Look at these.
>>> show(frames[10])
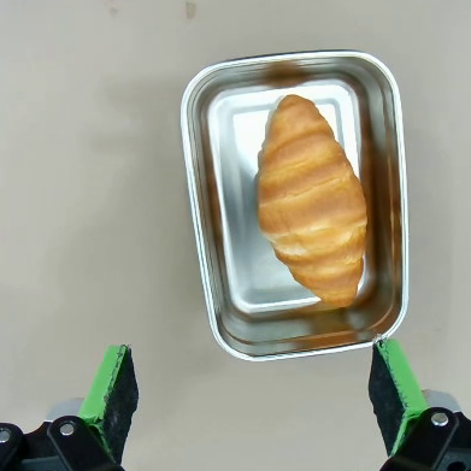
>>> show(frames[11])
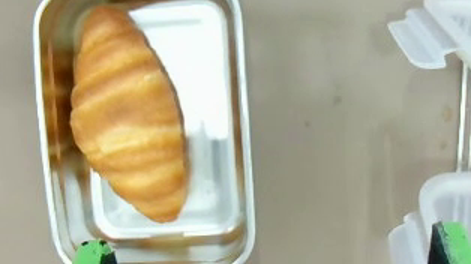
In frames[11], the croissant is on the left.
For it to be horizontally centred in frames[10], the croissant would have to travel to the left.
